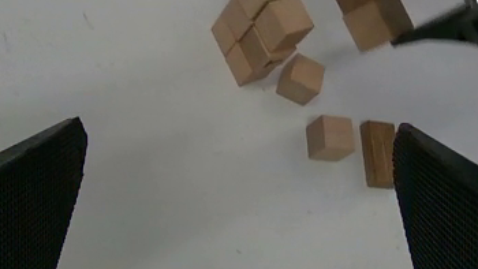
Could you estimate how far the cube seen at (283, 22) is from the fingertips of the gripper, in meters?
0.263 m

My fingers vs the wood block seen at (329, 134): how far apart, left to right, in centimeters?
6.6 cm right

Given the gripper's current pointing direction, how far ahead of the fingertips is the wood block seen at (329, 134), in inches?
6.4 in

